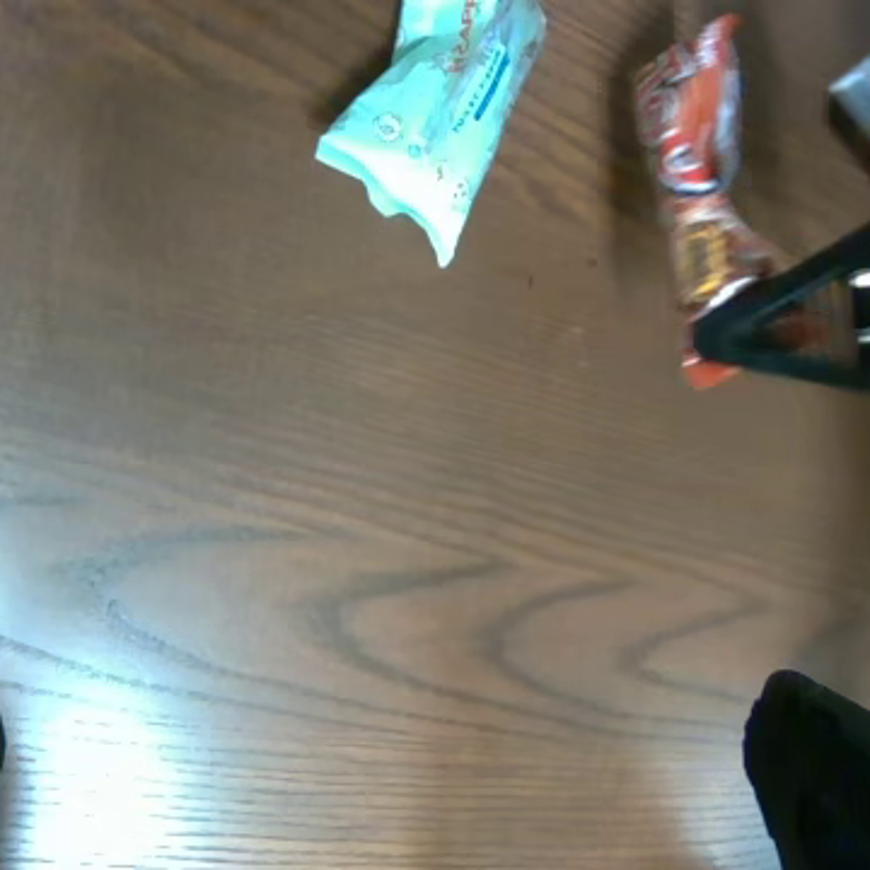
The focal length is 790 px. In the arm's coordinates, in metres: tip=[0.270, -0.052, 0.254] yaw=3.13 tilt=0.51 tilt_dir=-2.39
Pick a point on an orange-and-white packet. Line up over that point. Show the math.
Orange-and-white packet: at (689, 83)
Where the gripper would land: (133, 448)
Offset right in the image ~ 0.249 m
Offset up in the image ~ 0.172 m
Image right, in the arm's axes = (cos(yaw), sin(yaw)) = (cos(3.13), sin(3.13)) = (-1.000, 0.012)
Image up, in the arm's axes = (-sin(yaw), cos(yaw)) = (-0.012, -1.000)
Move = offset right * image right + offset up * image up = 0.249 * (-1.000, 0.012) + 0.172 * (-0.012, -1.000) = (-0.251, -0.169) m
Goal = tip + move = (0.270, -0.052) + (-0.251, -0.169) = (0.019, -0.221) m
Distance to move = sqrt((-0.251)**2 + (-0.169)**2) = 0.303 m
Lined up before moving (within 0.02 m)? 0.303 >= 0.02, so no
